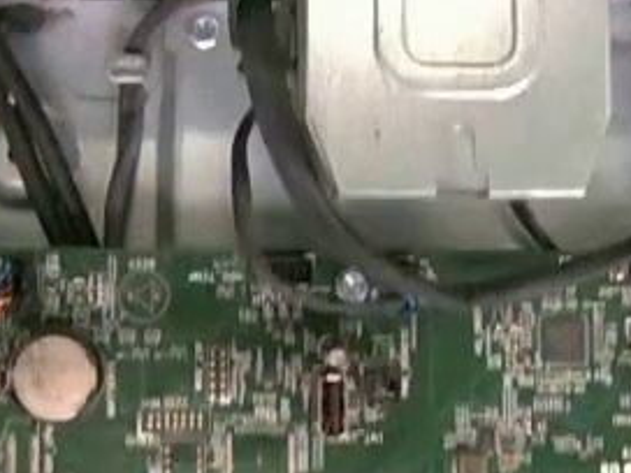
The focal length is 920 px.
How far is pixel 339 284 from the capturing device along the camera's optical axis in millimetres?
225

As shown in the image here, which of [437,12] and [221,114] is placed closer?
[437,12]

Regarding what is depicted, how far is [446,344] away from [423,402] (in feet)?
0.049

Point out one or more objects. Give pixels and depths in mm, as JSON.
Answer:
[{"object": "round silver coin battery", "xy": [56, 372], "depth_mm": 214}]

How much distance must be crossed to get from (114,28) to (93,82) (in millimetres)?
15

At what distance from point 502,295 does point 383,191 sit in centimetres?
8.2

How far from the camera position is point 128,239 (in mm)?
236

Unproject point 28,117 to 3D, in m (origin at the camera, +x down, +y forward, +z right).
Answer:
(-0.030, 0.227, -0.072)

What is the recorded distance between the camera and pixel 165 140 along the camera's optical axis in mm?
237

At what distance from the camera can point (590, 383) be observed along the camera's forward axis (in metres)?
0.230

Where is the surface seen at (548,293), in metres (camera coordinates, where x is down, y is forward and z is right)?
(0.013, 0.225, 0.056)

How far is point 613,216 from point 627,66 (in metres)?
0.040

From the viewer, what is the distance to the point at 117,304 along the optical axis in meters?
0.221

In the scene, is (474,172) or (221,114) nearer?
(474,172)

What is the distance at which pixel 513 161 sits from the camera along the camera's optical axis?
14.6cm

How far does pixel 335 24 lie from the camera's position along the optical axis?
0.468 feet

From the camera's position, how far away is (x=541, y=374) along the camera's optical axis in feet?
0.752

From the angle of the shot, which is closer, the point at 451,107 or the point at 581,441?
the point at 451,107
